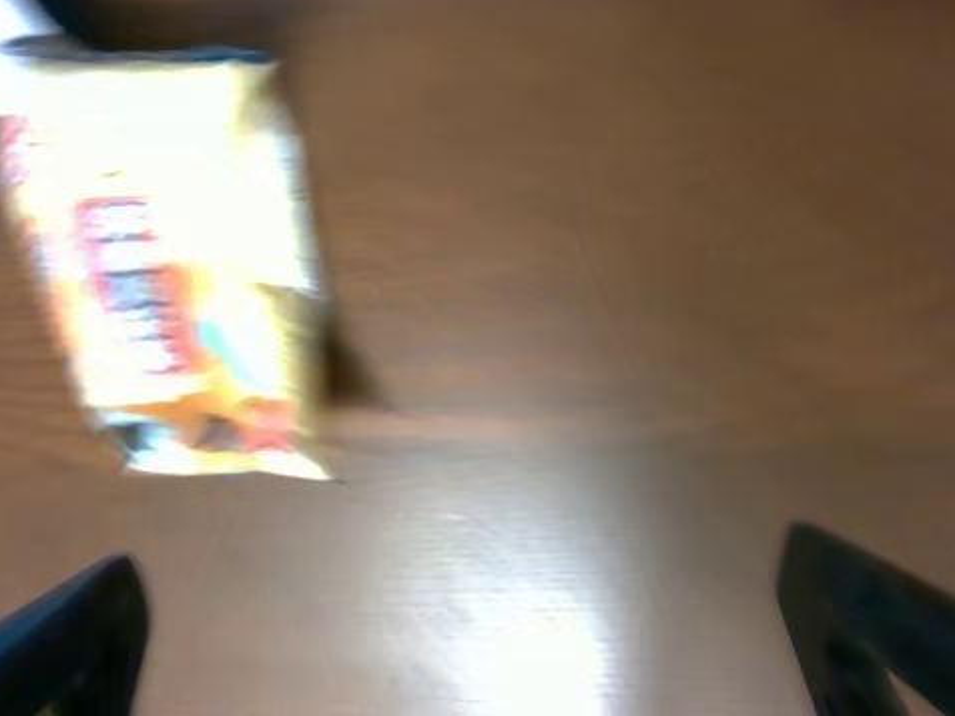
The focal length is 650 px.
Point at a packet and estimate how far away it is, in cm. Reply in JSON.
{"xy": [147, 141], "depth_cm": 27.2}
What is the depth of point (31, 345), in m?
0.36
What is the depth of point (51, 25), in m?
0.30
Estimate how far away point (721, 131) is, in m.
0.26
